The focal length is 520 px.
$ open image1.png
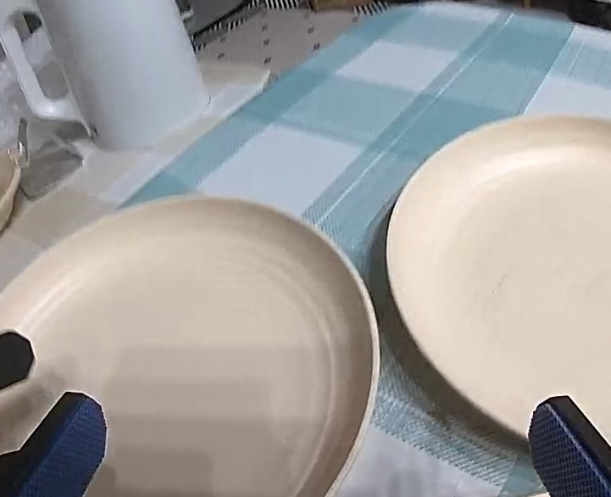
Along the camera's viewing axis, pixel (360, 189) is 12.1 inches out.
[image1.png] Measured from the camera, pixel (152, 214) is 11.4 inches away.
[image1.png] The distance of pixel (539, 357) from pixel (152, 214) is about 8.5 inches.
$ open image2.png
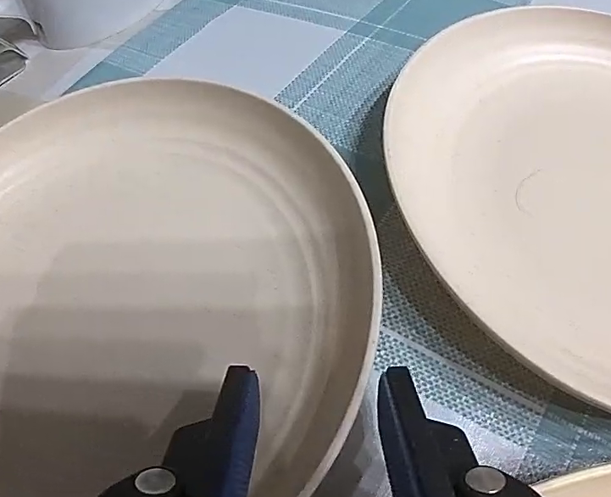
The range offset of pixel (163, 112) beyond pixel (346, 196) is 1.8 inches.
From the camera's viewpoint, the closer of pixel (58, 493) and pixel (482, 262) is pixel (58, 493).
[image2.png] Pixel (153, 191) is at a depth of 8.1 inches.
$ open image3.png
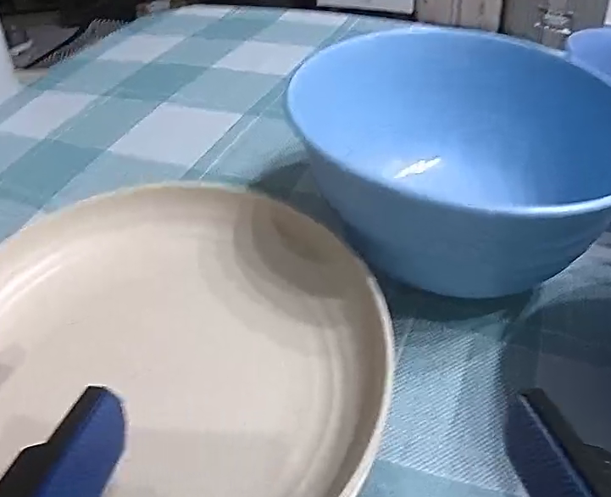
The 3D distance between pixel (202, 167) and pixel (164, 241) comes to 4.0 inches.
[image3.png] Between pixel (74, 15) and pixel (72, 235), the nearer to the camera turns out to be pixel (72, 235).
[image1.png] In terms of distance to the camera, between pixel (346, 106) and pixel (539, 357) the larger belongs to pixel (346, 106).
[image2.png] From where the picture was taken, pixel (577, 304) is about 6.2 inches away.
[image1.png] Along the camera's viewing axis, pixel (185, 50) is 22.8 inches out.
